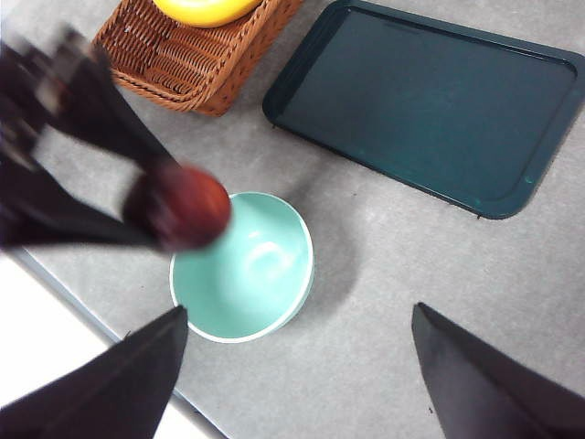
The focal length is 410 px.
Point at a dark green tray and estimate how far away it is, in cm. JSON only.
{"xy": [430, 100], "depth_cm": 37.9}
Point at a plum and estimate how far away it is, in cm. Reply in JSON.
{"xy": [187, 208], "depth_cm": 21.0}
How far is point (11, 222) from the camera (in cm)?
18.3
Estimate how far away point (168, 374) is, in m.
0.107
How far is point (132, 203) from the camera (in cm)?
21.8
